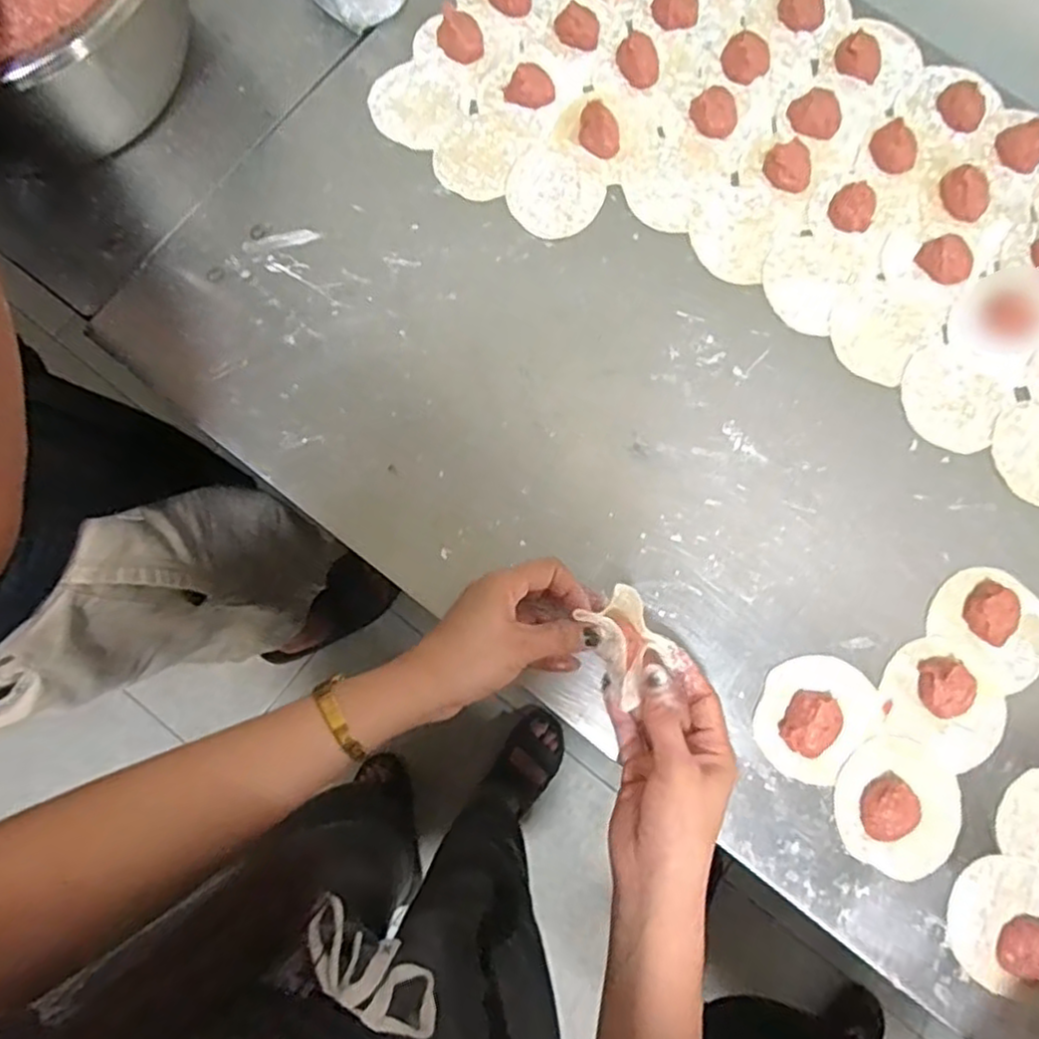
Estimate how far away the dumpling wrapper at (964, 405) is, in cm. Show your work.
Edges: (904, 372), (993, 429)
Physical span ≈ 7.7 cm
Span in pixels = √((993 - 904)² + (429 - 372)²) = 106 px
Focal length ≈ 700 px
Depth = focal length × physical span / span in pixels = 700 × 7.7 / 106 = 50.8 cm
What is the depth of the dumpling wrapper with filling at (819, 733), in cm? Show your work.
Edges: (853, 666), (773, 768)
Physical span ≈ 8.4 cm
Span in pixels = √((853 - 773)² + (768 - 666)²) = 130 px
Depth = focal length × physical span / span in pixels = 700 × 8.4 / 130 = 45.2 cm
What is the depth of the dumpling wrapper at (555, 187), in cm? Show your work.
Edges: (513, 166), (591, 223)
Physical span ≈ 7.3 cm
Span in pixels = √((591 - 513)² + (223 - 166)²) = 97 px
Depth = focal length × physical span / span in pixels = 700 × 7.3 / 97 = 52.7 cm
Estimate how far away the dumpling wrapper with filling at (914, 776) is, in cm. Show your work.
Edges: (896, 736), (896, 881)
Physical span ≈ 9.3 cm
Span in pixels = 881 - 736 = 145 px
Depth = focal length × physical span / span in pixels = 700 × 9.3 / 145 = 44.9 cm
